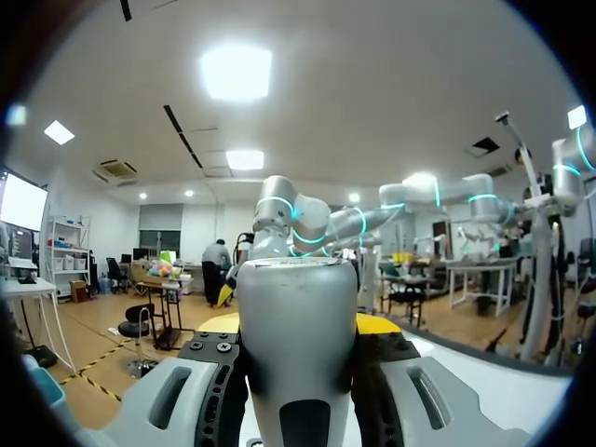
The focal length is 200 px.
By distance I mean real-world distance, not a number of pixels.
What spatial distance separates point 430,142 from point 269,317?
11.101 ft

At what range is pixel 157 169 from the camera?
283.7cm

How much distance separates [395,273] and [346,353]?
2.54 metres

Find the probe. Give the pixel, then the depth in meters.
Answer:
[298, 345], 0.065 meters

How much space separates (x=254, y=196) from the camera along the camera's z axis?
4.72 metres

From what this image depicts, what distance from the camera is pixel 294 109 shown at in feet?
6.42

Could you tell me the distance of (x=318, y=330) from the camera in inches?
2.60

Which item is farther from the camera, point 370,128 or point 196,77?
point 370,128

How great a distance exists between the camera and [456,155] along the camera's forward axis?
8.495ft

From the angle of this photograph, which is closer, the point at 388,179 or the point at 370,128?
the point at 370,128

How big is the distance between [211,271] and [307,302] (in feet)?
12.72

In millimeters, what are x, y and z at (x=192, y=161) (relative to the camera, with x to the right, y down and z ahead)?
(-1889, -1180, 2855)

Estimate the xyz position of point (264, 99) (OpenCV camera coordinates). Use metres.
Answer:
(-0.402, -1.402, 1.743)

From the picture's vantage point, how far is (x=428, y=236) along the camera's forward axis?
487.1 centimetres

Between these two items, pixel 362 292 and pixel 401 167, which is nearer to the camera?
pixel 362 292

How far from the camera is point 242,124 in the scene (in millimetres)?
2140

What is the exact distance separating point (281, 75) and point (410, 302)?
2.88 m

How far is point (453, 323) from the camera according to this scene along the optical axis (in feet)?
6.21
